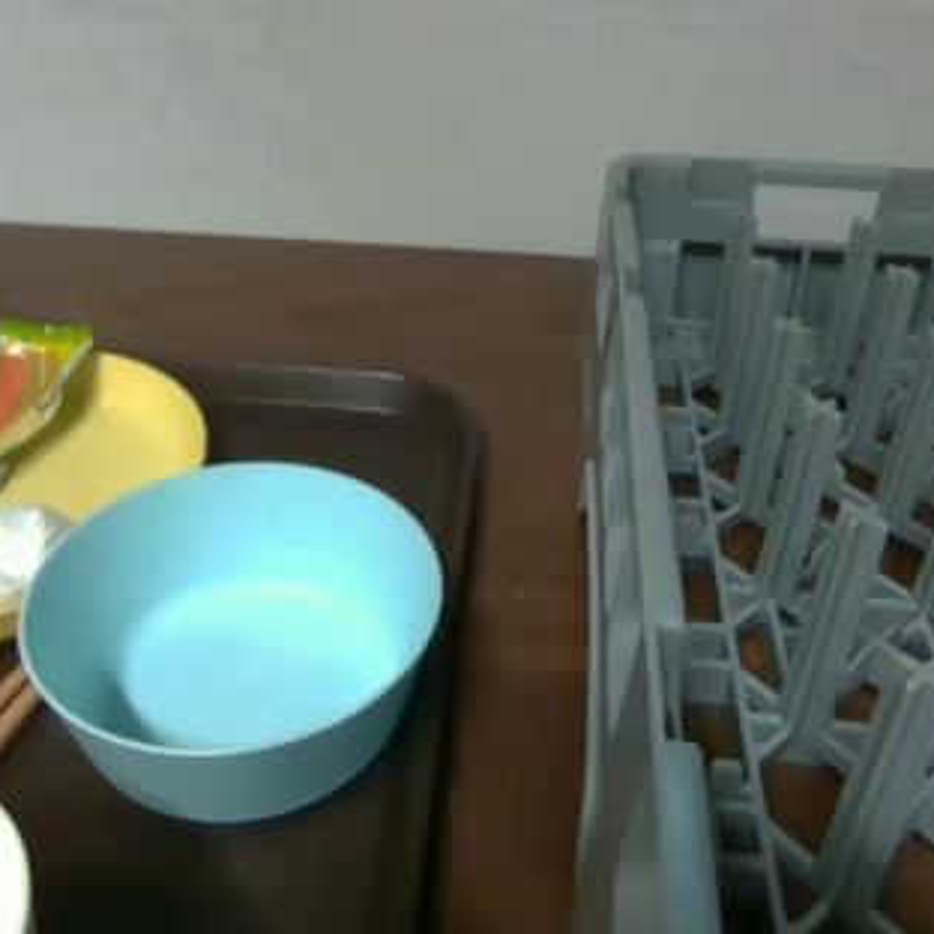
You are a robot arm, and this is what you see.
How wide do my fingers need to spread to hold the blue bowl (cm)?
11.6 cm.
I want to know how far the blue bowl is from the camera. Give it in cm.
31.9 cm.
